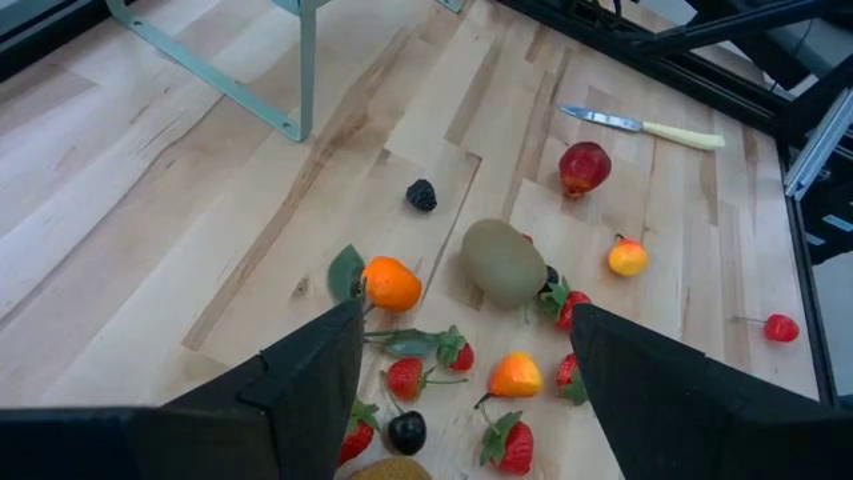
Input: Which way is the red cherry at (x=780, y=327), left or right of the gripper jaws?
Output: Right
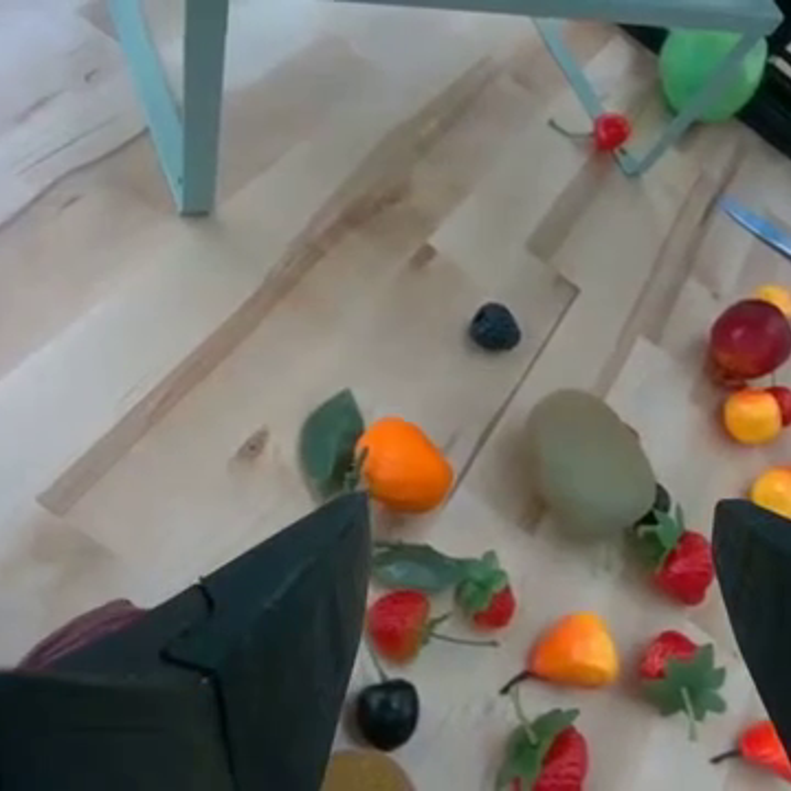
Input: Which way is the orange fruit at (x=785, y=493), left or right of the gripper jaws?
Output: Right
